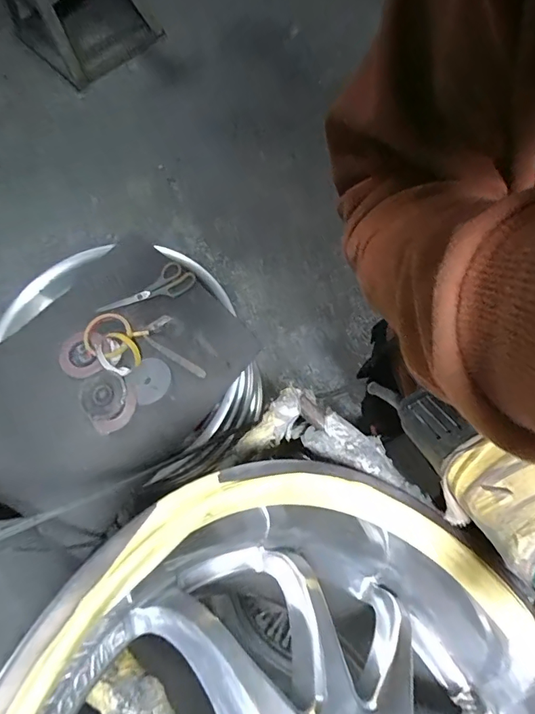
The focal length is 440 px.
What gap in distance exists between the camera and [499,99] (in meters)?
0.186

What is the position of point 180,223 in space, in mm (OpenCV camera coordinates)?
(-273, -429, 1380)

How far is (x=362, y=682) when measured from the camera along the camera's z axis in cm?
36.2

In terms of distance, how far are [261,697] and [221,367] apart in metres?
0.564

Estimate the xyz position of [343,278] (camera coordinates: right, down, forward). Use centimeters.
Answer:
(22.8, -23.9, 127.2)

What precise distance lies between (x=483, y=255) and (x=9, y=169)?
158.6cm

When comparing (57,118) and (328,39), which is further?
(328,39)

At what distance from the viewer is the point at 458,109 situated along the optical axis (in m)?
0.197

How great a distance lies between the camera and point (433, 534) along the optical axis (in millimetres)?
422

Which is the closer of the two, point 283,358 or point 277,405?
point 277,405

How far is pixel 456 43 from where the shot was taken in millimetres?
181

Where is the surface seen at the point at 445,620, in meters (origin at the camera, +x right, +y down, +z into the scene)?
(0.178, 0.261, 0.440)

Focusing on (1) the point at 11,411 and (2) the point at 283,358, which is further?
(2) the point at 283,358

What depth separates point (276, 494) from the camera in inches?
14.98

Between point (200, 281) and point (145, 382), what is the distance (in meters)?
0.221

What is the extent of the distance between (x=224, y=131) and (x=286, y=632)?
1.417 meters

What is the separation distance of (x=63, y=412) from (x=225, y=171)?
984mm

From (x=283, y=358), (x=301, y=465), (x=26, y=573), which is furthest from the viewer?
(x=283, y=358)

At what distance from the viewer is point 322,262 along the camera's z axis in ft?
4.234

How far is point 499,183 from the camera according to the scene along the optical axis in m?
0.205

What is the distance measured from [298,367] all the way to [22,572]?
737mm

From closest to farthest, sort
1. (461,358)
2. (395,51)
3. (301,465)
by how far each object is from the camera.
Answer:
(461,358), (395,51), (301,465)

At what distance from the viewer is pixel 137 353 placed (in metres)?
0.818
